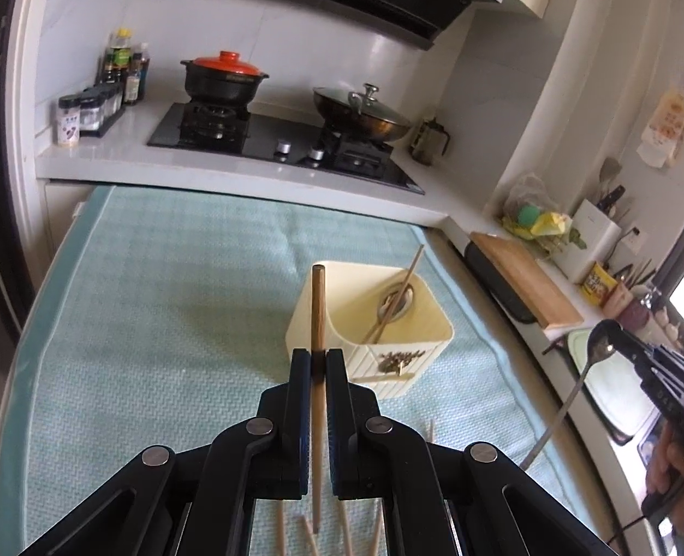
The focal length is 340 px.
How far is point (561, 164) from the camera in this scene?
93.1 cm

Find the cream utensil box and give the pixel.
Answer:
[418,343]

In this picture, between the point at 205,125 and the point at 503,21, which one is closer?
the point at 205,125

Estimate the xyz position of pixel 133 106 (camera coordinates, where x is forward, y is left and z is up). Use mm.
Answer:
(801, 637, 537)

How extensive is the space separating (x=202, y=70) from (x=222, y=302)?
0.620 metres

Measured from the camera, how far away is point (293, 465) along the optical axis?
0.216 ft

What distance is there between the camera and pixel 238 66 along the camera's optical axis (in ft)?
2.371

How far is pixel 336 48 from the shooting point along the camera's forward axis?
1.013 m

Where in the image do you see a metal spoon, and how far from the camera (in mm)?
(601,343), 252 mm

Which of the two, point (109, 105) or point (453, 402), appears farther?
point (109, 105)

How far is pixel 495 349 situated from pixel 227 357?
0.483 meters

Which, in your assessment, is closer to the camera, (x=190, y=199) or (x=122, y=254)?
(x=122, y=254)

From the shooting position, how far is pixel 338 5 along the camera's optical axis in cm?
82.7

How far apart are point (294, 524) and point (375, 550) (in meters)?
0.089

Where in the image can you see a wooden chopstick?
(317, 316)

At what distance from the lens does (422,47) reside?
1.006 metres

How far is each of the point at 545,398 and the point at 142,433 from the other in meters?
0.669

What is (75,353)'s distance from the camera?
29.8 centimetres

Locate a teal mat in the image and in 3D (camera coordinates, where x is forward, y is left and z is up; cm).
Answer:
(142, 327), at (37.4, 25.3, -6.4)

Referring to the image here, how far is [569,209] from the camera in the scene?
0.921 metres

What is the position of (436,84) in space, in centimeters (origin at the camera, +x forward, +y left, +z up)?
(120.0, -40.7, 79.7)
